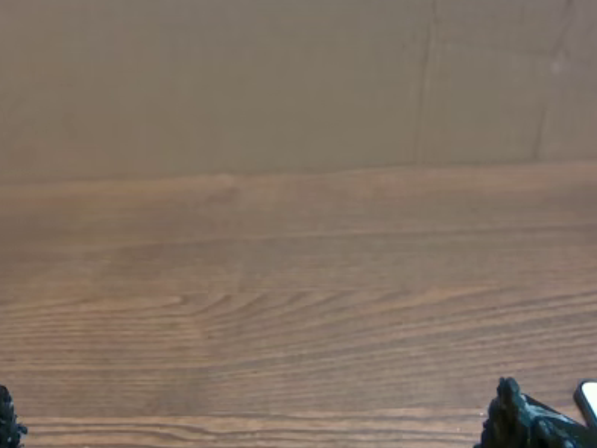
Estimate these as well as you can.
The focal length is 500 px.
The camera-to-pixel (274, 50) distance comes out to 559mm.
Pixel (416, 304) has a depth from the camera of 387mm.
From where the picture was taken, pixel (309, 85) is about 579mm away.
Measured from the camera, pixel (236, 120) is 593mm away.
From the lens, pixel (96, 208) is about 544mm away.
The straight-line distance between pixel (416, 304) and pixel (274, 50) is 330mm.
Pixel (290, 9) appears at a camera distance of 541mm.
